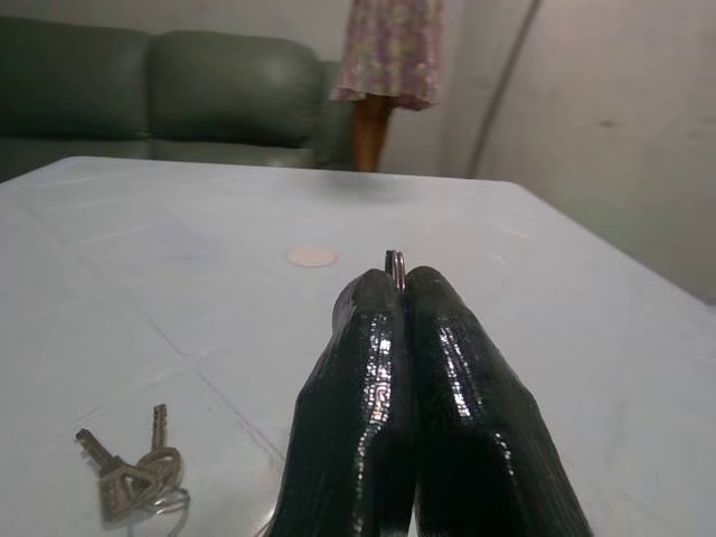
Is the spot at pixel (497, 286) nearer to the camera than the spot at pixel (658, 465), or the other way round?
[A] the spot at pixel (497, 286) [B] the spot at pixel (658, 465)
-> [B]
Is the spot at pixel (257, 440) nearer to the camera than the spot at pixel (169, 281), or the other way round?
[A] the spot at pixel (257, 440) [B] the spot at pixel (169, 281)
-> [A]
Is the spot at pixel (52, 291) nearer to the camera than the spot at pixel (49, 378), or the other way round?
[A] the spot at pixel (49, 378) [B] the spot at pixel (52, 291)
-> [A]
The spot at pixel (525, 323) — depth?
[A] 60.1 cm [B] 35.9 cm
-> [B]
